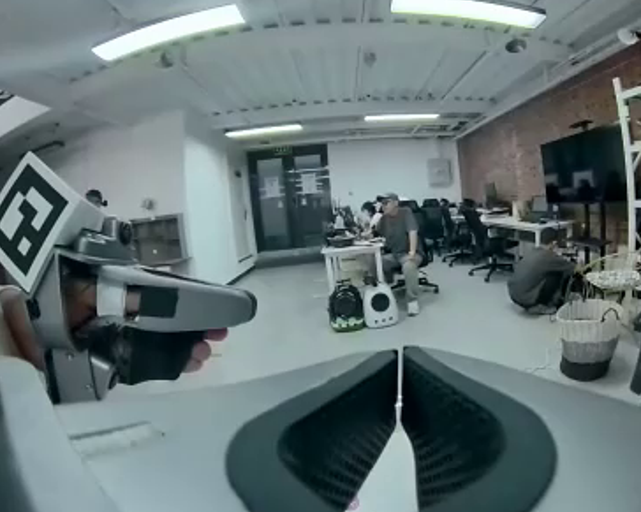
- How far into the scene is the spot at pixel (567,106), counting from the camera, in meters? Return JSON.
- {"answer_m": 1.76}
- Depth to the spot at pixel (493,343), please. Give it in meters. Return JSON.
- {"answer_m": 1.63}
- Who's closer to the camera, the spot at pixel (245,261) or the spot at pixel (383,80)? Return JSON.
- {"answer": "spot at pixel (383,80)"}
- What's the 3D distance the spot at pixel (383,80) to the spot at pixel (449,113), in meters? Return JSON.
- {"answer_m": 1.46}
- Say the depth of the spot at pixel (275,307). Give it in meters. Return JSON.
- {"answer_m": 3.28}
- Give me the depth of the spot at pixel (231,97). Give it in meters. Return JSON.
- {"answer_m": 3.25}
